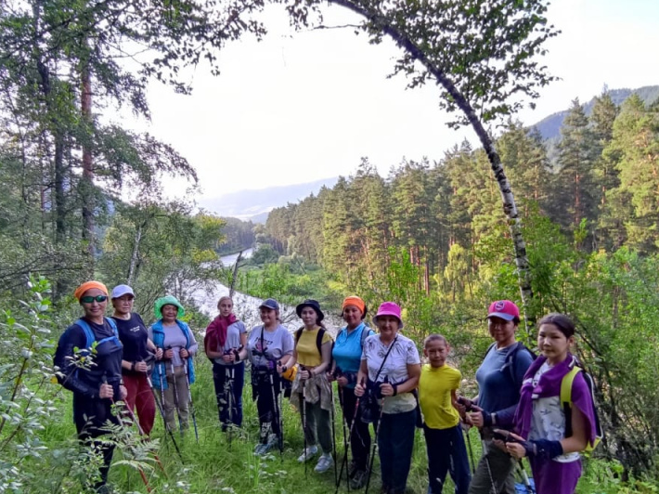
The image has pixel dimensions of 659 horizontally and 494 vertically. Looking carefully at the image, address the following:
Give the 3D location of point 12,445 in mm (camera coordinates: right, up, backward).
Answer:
(-1634, -1028, -2109)

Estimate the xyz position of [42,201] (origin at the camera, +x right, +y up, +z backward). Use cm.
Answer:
(-608, 93, -905)

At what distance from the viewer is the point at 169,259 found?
11020mm

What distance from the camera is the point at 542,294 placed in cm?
526

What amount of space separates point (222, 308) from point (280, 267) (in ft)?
27.0

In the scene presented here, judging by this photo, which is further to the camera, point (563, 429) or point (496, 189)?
point (496, 189)

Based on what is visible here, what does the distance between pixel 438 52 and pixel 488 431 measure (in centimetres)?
482

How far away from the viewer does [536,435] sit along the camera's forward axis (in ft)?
9.16

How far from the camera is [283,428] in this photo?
5.90 metres

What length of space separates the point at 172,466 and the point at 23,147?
6.38 metres

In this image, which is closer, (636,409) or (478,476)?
(478,476)

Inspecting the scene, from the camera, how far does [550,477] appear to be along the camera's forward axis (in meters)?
2.72

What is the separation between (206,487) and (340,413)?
3.38 metres

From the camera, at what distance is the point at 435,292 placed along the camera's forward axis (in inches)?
359

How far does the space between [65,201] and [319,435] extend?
26.5 ft

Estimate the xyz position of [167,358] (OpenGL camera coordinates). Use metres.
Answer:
(-1.96, -1.37, -5.01)

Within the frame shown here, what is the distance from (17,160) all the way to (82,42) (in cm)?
356

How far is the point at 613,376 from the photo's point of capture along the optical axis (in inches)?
190

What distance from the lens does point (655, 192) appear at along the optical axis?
20233mm

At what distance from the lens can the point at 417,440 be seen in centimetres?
566

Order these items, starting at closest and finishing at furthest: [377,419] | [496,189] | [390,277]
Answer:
1. [377,419]
2. [390,277]
3. [496,189]

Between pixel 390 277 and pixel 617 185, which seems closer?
pixel 390 277

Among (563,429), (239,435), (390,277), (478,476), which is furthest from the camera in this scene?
(390,277)
